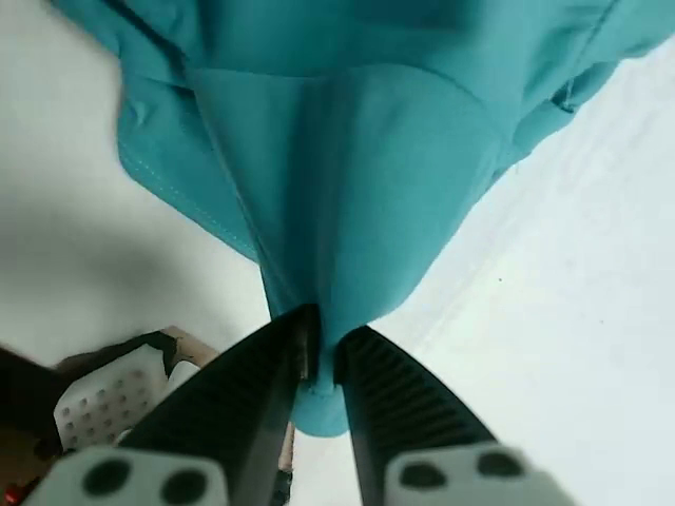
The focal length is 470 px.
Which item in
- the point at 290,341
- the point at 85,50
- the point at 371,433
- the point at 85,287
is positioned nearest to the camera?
the point at 371,433

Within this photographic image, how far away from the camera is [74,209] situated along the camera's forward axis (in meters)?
0.207

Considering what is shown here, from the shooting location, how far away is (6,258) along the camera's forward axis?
0.704ft

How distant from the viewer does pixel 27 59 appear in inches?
7.23

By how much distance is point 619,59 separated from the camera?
178 millimetres

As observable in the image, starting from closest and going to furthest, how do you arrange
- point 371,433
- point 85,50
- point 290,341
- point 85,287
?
point 371,433 → point 290,341 → point 85,50 → point 85,287

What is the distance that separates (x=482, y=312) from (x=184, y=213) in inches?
5.65

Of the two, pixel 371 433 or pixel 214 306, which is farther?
pixel 214 306

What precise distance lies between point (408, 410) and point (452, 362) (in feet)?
0.497

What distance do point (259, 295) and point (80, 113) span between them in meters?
0.106

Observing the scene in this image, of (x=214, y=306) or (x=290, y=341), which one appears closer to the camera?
(x=290, y=341)

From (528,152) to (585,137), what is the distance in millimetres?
24

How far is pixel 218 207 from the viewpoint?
0.198 meters

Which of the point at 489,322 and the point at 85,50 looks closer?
the point at 85,50

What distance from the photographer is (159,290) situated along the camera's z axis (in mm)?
222

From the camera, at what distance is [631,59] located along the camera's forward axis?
18.4 cm

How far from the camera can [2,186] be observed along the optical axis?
20.2 cm

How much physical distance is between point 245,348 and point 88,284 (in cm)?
14.4

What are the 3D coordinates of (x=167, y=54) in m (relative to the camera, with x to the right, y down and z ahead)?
(-0.067, -0.073, 0.176)

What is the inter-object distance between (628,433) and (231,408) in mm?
248

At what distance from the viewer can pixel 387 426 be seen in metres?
0.090

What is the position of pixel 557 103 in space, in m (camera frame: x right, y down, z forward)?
(0.078, -0.056, 0.179)

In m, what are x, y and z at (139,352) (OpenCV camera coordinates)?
(-0.100, 0.047, 0.227)
